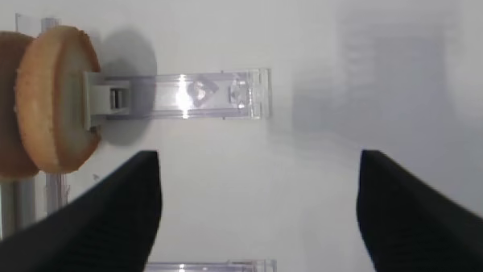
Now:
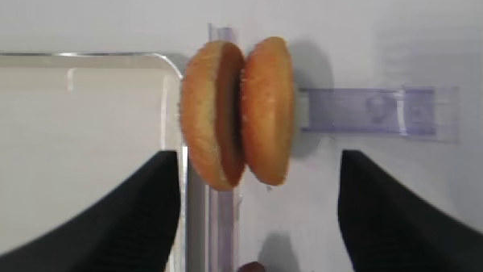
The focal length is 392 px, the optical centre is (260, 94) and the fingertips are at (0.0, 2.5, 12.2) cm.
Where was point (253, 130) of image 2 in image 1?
[18, 119]
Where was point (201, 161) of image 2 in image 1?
out of view
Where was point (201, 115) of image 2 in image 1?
out of view
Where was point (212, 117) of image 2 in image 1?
out of view
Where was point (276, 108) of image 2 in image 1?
[38, 96]
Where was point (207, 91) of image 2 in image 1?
out of view
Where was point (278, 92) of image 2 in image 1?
[39, 80]
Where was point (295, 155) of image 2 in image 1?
[117, 143]
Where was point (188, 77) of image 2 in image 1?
out of view
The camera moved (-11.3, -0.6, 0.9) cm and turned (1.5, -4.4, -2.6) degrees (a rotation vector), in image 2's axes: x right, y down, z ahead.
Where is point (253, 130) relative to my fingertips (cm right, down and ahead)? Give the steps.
Match in image 1: (18, 119)
Lens distortion: small
Corrected for the turn = (18, 119) rotated by (-1.5, 4.4, 2.6) degrees = (56, 118)
Shift in x = 56 - 253 = -197 px
Pixels from centre = 56 - 260 = -204 px
Depth = (focal length × move right - pixels from centre × move ahead) / shift = (392 × (-11.3) - (-204) × 0.9) / (-197) = (-4429.6 - (-183.6)) / (-197) = -4246 / (-197) = 21.6 cm
Right of the camera = (x - centre x) × depth / focal length = (253 - 260) × 21.6 / 392 = -0.4 cm
Down from the camera = (y - centre y) × depth / focal length = (130 - 94) × 21.6 / 392 = 2.0 cm
From the fingertips = (right, down, depth) - fingertips = (-0.4, 2.0, 21.6) - (0.0, 2.5, 12.2) = (-0.4, -0.5, 9.4) cm
Between the fingers? no
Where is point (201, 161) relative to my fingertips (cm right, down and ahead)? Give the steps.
Match in image 1: out of view, so can't triangulate
Depth ≈ 21.2 cm
Right of the camera = (x - centre x) × depth / focal length = (201 - 260) × 21.2 / 392 = -3.2 cm
Down from the camera = (y - centre y) × depth / focal length = (161 - 94) × 21.2 / 392 = 3.6 cm
From the fingertips = (right, down, depth) - fingertips = (-3.2, 3.6, 21.2) - (0.0, 2.5, 12.2) = (-3.2, 1.1, 9.0) cm
Between the fingers? no
